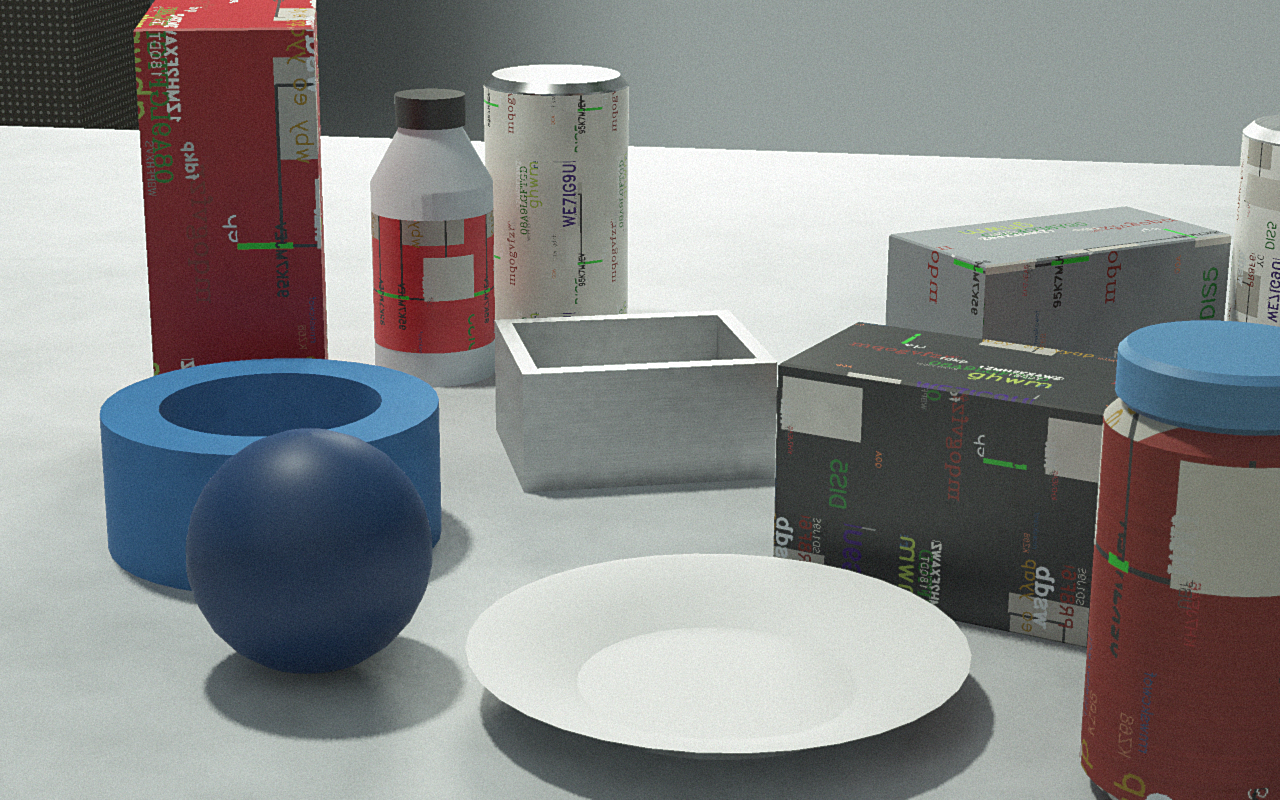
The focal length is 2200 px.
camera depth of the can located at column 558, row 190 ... 983 millimeters
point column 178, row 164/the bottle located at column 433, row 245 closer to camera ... point column 178, row 164
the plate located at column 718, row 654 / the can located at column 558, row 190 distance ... 368 millimeters
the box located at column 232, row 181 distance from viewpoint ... 812 millimeters
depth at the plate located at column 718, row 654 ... 662 millimeters
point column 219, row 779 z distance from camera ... 589 millimeters
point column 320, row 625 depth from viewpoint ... 623 millimeters
